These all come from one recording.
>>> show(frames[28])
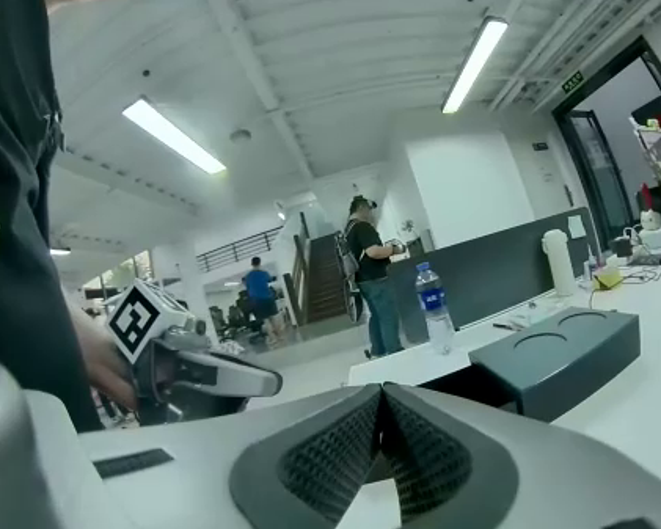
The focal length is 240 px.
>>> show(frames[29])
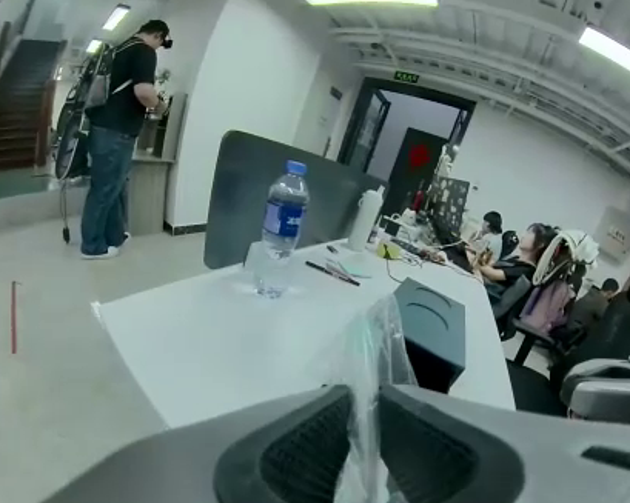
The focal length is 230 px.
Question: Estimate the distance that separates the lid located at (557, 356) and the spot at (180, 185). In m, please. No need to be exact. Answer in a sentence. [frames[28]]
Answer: The 3D distance between the lid located at (557, 356) and the spot at (180, 185) comes to 3.9m.

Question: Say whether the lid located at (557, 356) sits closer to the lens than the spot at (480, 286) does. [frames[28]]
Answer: yes

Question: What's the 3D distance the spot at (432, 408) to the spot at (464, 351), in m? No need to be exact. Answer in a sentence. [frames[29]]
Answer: In the real scene, the spot at (432, 408) and the spot at (464, 351) are separated by 0.3m, point to point.

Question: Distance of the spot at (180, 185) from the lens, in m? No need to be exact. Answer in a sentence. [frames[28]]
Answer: The camera sees the spot at (180, 185) at a depth of 3.1m.

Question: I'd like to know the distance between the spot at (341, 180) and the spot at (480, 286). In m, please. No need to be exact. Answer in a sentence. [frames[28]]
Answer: From the spot at (341, 180) to the spot at (480, 286) it is 3.5m.

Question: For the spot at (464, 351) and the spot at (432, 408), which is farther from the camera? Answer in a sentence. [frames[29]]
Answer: Of the spot at (464, 351) and the spot at (432, 408), the camera is farther from the spot at (464, 351).

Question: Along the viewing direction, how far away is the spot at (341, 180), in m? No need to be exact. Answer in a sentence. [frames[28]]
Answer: Seen from the camera, the spot at (341, 180) lies at a depth of 3.7m.

